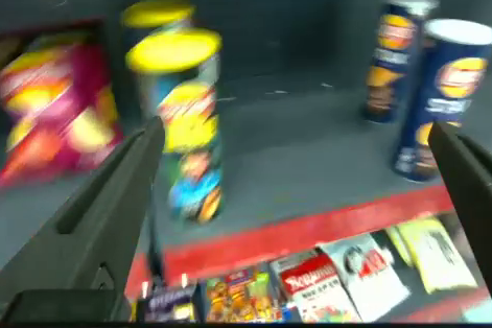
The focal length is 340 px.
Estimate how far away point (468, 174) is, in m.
0.102
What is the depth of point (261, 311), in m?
0.700
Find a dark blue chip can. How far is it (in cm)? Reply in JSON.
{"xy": [460, 40], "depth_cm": 39.0}
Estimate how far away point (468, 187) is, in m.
0.102
